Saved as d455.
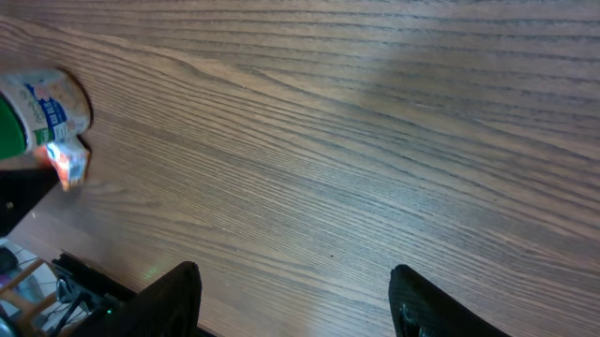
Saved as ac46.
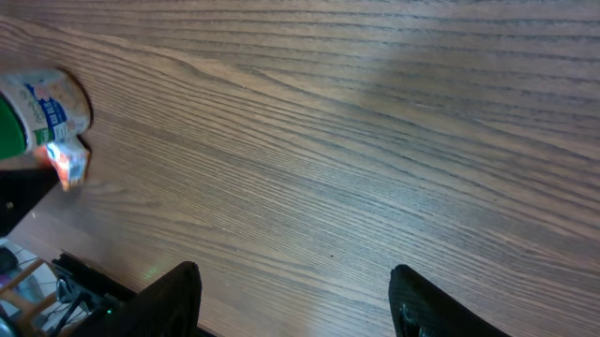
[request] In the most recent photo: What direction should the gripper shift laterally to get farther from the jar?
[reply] Right
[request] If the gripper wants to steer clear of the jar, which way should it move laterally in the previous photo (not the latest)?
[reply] Right
